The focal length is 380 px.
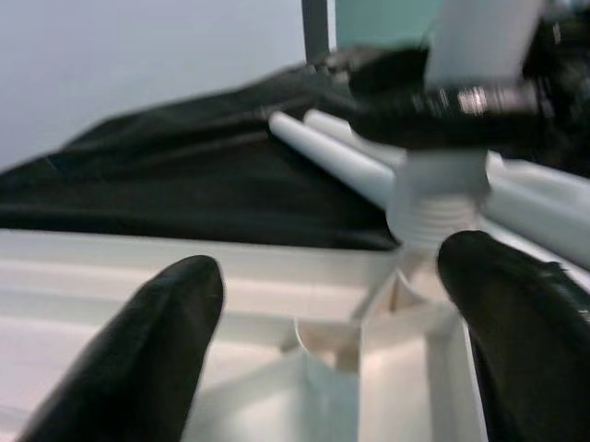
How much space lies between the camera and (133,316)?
0.221ft

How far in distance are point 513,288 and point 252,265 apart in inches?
6.59

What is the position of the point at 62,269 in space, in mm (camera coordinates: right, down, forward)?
(-154, 32, 236)

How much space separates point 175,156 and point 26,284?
6.75 inches

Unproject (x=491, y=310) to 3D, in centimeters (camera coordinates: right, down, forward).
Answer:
(4.1, 2.0, 8.0)

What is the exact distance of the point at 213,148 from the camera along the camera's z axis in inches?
14.21

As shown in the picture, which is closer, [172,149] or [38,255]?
[38,255]

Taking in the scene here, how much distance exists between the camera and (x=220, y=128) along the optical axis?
38.3cm

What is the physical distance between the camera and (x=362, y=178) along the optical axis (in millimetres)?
272

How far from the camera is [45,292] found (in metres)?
0.221

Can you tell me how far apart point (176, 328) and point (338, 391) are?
0.123m

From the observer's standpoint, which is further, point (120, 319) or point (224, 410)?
point (224, 410)

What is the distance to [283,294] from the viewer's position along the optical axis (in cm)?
20.8

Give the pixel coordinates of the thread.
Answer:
(437, 207)

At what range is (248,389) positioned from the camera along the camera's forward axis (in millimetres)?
174

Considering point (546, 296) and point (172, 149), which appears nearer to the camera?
point (546, 296)

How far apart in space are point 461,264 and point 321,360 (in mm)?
106

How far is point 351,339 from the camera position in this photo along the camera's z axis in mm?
184
